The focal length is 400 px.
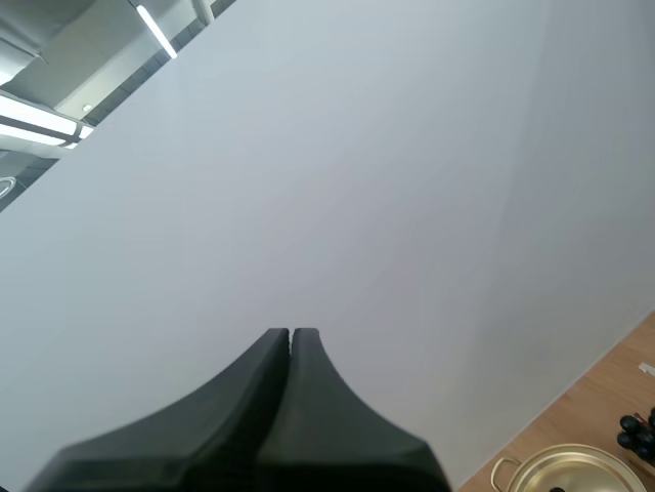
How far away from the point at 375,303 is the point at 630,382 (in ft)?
1.393

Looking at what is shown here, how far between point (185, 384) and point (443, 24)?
617 millimetres

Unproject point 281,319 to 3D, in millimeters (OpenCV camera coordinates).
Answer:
(-75, 108, 567)

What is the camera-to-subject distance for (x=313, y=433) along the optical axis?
0.204ft

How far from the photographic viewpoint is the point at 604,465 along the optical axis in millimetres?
485

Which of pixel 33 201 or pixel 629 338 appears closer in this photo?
pixel 33 201

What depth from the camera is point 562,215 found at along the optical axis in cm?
61.9

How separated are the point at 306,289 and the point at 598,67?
0.551 metres

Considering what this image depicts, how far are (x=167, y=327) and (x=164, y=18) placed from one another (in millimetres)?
1730

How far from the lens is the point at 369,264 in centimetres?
58.0

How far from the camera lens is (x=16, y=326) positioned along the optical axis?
0.503 metres

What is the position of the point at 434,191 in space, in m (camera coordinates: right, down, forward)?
(0.146, -0.076, 0.579)

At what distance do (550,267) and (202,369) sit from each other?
55.2 cm

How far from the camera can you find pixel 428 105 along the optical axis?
55.8 centimetres

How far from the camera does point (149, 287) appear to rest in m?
0.527

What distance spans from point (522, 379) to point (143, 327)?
1.937 feet

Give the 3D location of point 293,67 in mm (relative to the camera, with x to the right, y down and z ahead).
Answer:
(-54, -231, 518)

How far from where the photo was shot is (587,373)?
2.207 ft

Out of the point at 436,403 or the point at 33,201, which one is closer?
the point at 33,201

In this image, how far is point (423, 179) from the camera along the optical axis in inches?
22.60
